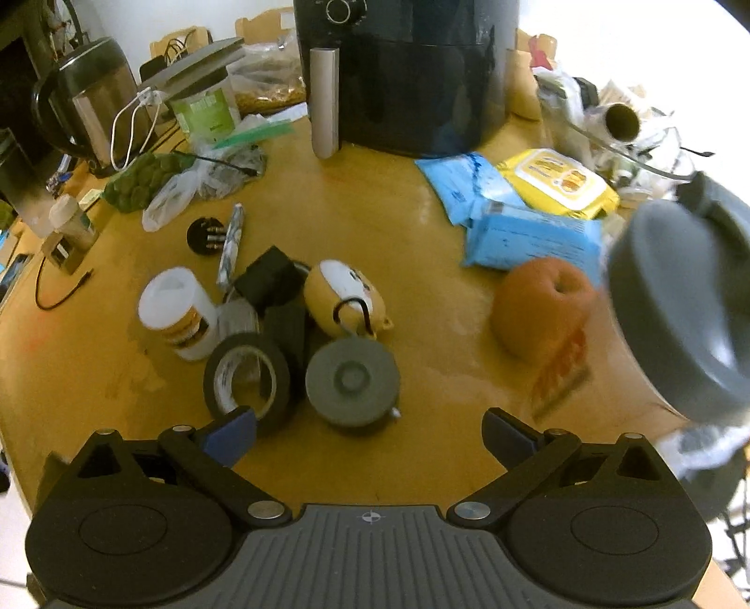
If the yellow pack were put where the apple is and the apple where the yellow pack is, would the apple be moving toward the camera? No.
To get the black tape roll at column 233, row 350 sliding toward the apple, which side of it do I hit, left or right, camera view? Left.
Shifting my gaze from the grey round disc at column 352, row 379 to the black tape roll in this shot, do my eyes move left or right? Left.
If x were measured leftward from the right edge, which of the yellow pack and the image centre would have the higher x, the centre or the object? The centre.
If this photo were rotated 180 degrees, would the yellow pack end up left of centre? Yes.
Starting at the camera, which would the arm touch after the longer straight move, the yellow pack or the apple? The yellow pack.
